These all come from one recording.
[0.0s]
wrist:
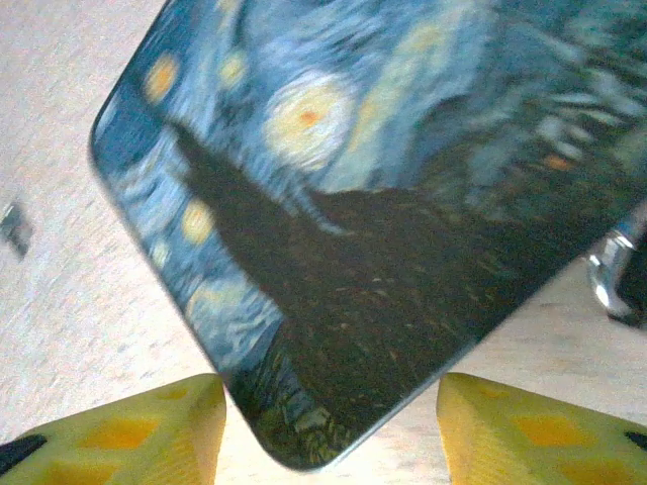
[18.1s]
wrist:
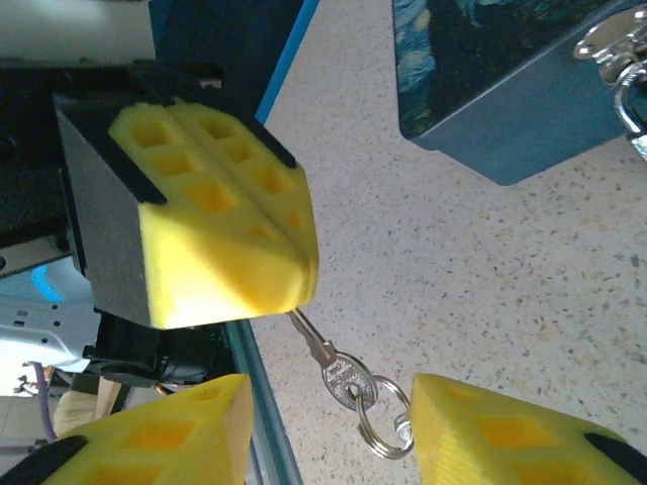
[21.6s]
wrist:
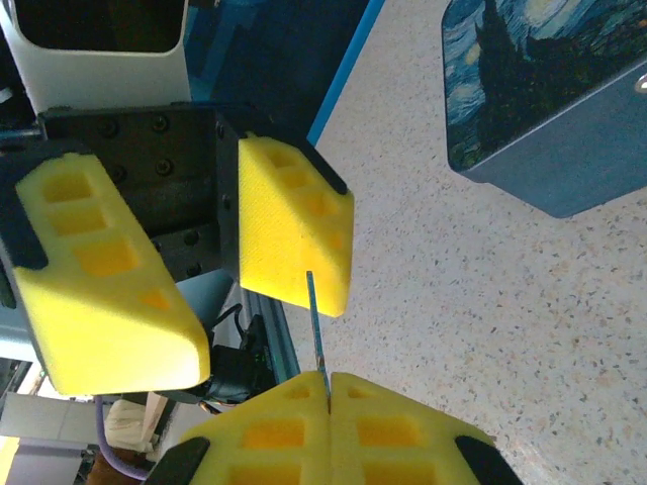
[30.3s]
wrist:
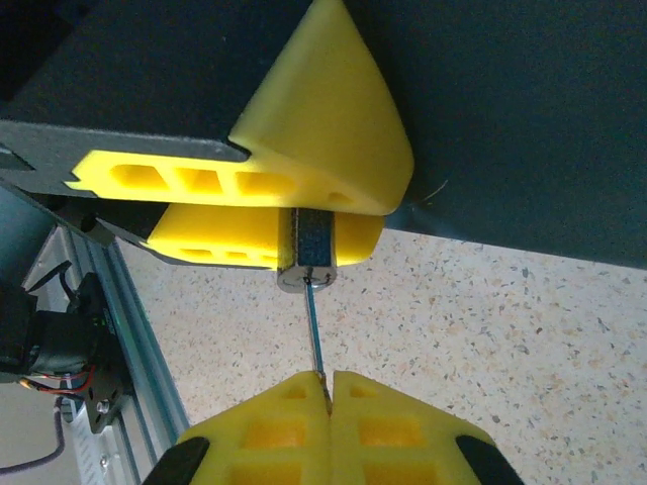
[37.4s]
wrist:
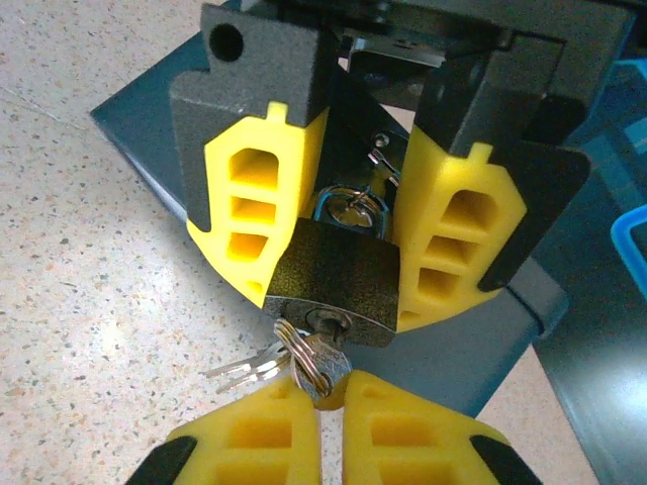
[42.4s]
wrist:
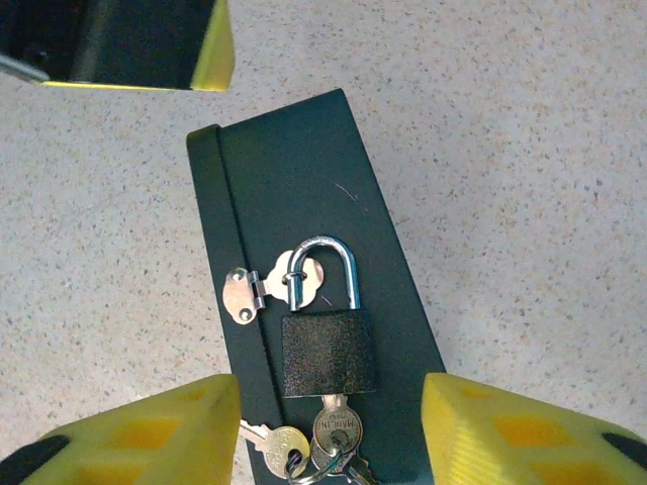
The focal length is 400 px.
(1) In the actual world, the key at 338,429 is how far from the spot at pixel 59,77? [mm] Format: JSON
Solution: {"estimate_mm": 142}
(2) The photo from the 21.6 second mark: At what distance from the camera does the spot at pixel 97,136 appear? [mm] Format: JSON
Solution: {"estimate_mm": 120}
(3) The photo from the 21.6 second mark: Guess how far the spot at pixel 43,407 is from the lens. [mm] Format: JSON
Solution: {"estimate_mm": 4330}
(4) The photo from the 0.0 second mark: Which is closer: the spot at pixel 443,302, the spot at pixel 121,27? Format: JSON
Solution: {"estimate": "spot at pixel 443,302"}
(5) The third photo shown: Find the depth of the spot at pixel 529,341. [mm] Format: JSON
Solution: {"estimate_mm": 206}
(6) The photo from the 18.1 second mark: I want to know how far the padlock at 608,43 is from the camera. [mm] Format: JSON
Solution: {"estimate_mm": 131}
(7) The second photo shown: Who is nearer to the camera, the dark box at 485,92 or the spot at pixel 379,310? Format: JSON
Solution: {"estimate": "dark box at 485,92"}
